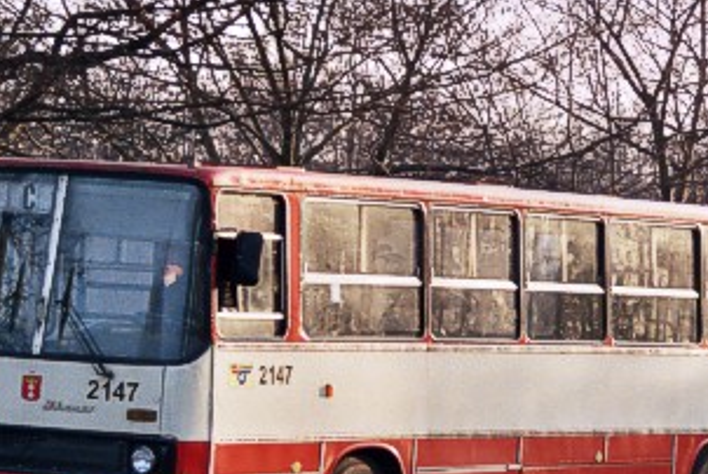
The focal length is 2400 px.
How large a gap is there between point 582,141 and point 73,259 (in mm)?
12920

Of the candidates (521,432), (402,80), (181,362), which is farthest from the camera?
(402,80)

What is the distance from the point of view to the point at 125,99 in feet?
76.4

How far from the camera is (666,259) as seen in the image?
21406 millimetres

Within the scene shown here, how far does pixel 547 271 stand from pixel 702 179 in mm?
12068

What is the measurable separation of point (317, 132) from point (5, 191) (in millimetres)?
8718

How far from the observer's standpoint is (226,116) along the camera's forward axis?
77.9 feet

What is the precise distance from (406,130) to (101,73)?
14.1 feet

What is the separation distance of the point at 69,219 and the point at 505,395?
4146mm

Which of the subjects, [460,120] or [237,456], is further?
[460,120]

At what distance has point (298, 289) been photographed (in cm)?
1758

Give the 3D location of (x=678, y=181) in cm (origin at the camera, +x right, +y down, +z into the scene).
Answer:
(421, -72, 3098)

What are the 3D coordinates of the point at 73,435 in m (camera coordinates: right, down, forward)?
(-1.94, 1.37, 16.75)

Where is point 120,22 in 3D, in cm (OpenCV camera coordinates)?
(-214, -197, 2242)

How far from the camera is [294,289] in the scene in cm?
1754

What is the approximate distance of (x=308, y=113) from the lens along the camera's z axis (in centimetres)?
2446

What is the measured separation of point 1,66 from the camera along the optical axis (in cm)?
2244

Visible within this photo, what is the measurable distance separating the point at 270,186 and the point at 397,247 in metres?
1.45

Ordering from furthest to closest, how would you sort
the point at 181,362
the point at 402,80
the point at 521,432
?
the point at 402,80
the point at 521,432
the point at 181,362

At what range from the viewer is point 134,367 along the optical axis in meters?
16.7

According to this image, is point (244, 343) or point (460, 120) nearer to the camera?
point (244, 343)

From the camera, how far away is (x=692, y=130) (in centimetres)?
3124

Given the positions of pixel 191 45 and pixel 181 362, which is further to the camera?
pixel 191 45
